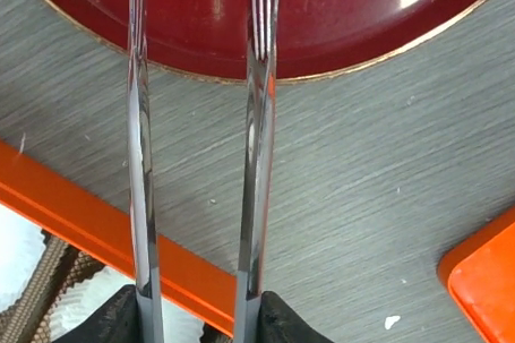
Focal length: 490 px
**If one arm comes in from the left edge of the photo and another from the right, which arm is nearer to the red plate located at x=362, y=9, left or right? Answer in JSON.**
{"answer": "right"}

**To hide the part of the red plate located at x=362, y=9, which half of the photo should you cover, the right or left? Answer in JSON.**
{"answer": "right"}

